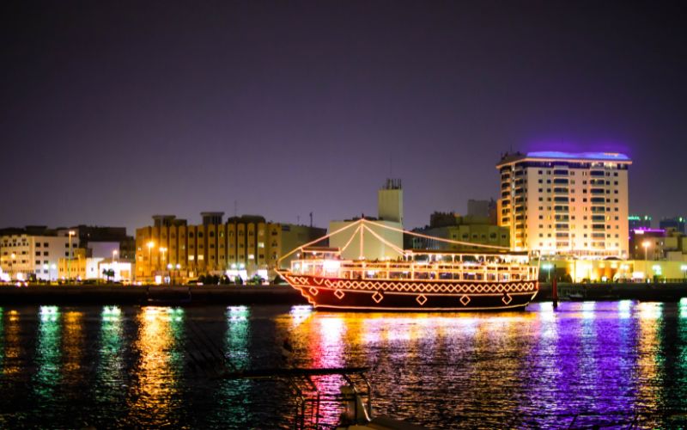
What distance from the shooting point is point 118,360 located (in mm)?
49094

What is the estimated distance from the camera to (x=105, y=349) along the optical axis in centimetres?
5534

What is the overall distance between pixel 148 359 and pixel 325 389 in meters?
16.0

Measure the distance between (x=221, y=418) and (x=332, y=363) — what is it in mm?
16443

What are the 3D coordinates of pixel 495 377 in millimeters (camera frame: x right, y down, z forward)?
(6723, 7178, 41094)

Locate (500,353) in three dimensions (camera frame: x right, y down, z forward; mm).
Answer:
(8737, 7731, 51938)

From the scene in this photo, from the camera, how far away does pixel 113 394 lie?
36.9 metres

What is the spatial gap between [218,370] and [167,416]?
582 cm

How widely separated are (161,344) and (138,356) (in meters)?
7.20

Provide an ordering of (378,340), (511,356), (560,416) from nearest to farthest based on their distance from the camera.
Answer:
(560,416)
(511,356)
(378,340)

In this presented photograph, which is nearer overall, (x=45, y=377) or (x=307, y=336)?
(x=45, y=377)

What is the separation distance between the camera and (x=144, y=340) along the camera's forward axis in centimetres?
6078

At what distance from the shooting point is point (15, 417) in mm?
31953

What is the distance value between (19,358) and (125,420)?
22479 millimetres

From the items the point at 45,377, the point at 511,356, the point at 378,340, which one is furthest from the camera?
the point at 378,340

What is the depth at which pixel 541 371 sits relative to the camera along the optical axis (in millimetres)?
43438

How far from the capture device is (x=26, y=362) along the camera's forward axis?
48.8 metres

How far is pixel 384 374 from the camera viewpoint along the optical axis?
42031 millimetres

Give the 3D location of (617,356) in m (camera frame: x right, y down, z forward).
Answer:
(15.06, 7.75, 51.12)

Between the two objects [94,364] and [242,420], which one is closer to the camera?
[242,420]

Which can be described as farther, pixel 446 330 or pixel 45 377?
pixel 446 330

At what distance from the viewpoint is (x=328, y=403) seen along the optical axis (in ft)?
108

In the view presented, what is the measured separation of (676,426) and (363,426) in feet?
48.5
